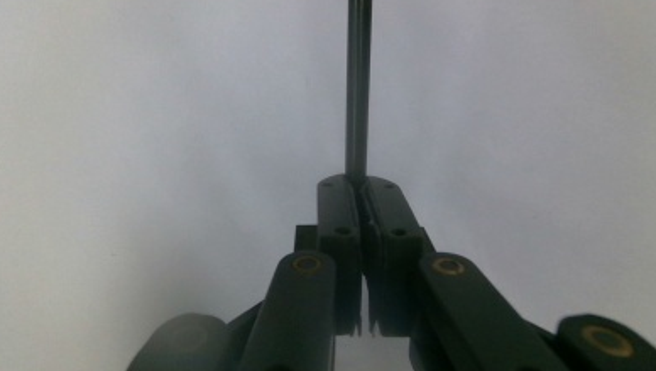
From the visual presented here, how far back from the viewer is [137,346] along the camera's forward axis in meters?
0.16

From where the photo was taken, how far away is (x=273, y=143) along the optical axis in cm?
14.6

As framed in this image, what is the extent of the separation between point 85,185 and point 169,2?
8.6cm

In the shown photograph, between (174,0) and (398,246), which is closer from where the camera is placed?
(398,246)

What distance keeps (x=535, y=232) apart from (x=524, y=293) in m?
0.02

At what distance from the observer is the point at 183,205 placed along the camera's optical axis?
152 millimetres

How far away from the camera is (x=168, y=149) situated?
152 millimetres

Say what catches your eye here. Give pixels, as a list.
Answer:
- pen [357, 75]

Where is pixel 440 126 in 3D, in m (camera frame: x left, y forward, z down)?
(-0.042, 0.137, -0.022)

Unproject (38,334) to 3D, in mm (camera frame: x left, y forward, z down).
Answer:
(132, 163, 68)

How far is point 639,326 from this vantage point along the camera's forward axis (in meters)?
0.13

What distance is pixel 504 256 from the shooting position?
0.447 ft

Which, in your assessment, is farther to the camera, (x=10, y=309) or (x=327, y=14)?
(x=10, y=309)

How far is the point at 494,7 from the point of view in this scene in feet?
0.44

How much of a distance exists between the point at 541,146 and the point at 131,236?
0.549 feet

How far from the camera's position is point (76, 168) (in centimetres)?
15.8

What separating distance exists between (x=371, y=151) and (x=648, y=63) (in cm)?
9.9

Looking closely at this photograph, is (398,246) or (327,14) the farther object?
(327,14)
